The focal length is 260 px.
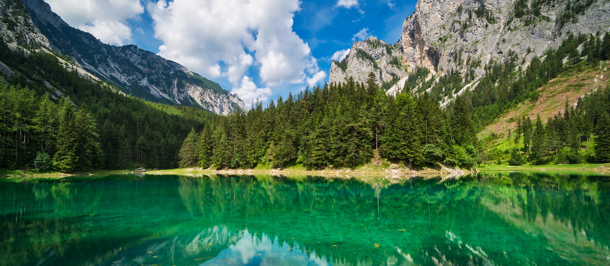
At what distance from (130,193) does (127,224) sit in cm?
1729

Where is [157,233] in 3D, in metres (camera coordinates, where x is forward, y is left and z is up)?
(11.95, 6.91, -4.71)

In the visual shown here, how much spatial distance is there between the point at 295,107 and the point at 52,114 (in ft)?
189

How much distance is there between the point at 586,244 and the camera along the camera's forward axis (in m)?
9.59

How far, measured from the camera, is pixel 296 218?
15.2 metres

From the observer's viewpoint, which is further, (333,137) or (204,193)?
(333,137)

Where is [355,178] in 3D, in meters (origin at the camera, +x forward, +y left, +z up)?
(45.34, -8.95, -8.02)

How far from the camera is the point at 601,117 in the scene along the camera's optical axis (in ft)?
225

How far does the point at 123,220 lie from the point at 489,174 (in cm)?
6337

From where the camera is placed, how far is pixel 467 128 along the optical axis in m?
64.8

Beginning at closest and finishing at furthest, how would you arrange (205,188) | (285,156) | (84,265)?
(84,265) < (205,188) < (285,156)

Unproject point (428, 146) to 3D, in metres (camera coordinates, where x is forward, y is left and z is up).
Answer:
(51.66, -24.93, -2.78)

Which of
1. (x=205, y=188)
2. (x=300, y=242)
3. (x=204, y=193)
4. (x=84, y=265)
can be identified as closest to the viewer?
(x=84, y=265)

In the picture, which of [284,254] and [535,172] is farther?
[535,172]

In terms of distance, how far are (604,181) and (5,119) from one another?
9910 centimetres

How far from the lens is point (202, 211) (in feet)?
58.2

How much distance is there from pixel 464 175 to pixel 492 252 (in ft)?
160

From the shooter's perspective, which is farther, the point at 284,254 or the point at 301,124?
the point at 301,124

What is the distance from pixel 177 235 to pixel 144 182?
39259mm

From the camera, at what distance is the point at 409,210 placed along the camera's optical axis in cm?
1702

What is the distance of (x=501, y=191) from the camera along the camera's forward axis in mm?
26375

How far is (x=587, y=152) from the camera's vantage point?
69.7 metres

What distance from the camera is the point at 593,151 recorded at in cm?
6925
